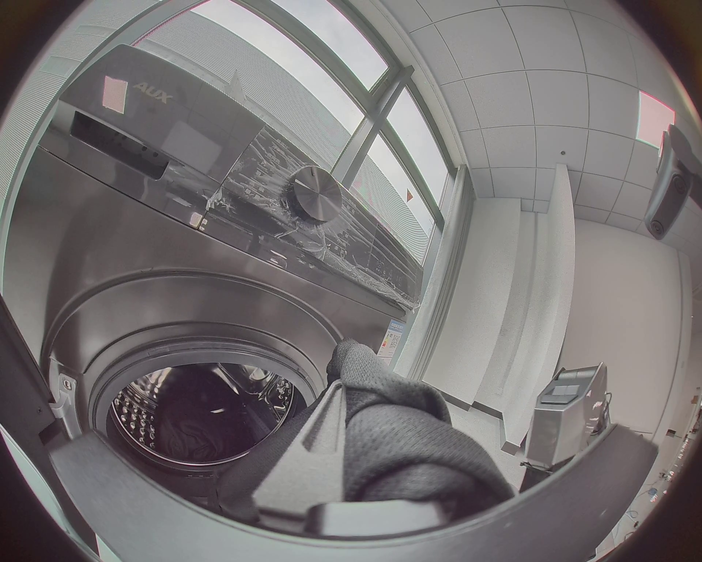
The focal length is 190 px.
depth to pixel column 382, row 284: 27.8 centimeters.
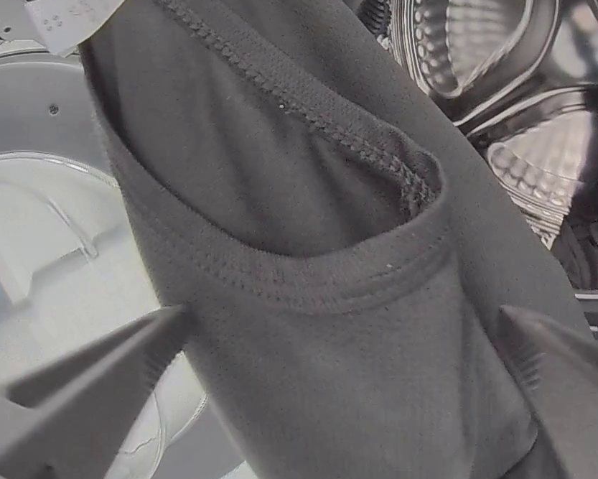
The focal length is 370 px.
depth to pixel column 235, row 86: 8.5 centimeters.
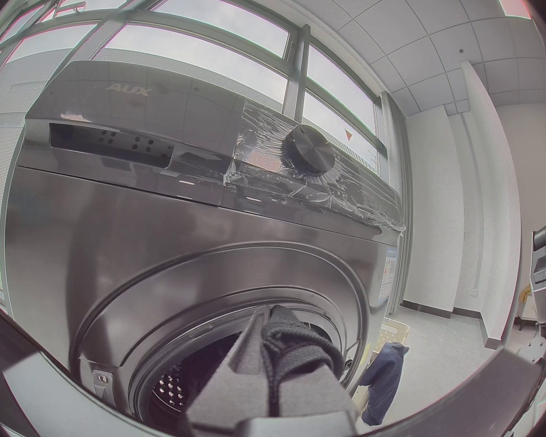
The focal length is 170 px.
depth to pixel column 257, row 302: 16.0 centimeters.
